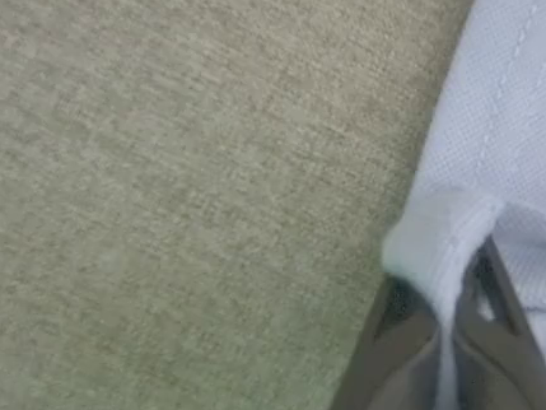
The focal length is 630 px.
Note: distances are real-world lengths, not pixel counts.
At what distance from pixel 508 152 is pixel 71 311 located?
8.4 cm

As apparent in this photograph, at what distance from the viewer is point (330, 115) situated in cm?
11.9

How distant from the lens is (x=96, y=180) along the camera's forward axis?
0.388ft

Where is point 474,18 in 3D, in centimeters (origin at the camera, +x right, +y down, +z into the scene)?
(4.0, -3.8, 11.9)

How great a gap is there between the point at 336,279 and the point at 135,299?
35 mm

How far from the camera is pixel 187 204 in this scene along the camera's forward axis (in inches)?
4.62

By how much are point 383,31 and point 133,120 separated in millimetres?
50

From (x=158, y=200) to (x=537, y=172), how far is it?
71 mm

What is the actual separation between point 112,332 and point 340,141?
5.2 centimetres

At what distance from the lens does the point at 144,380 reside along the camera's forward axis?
0.11m

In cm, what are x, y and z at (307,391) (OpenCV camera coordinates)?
(0.6, 3.3, 11.4)

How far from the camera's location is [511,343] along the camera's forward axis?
7.5 cm

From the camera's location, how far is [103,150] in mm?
119

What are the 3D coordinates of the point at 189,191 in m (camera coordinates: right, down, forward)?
(-0.014, -0.003, 0.118)

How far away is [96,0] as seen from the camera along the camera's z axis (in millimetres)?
122

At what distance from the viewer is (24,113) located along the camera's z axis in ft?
0.39

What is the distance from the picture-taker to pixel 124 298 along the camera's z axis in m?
0.12

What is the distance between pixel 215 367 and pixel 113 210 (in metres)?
0.03
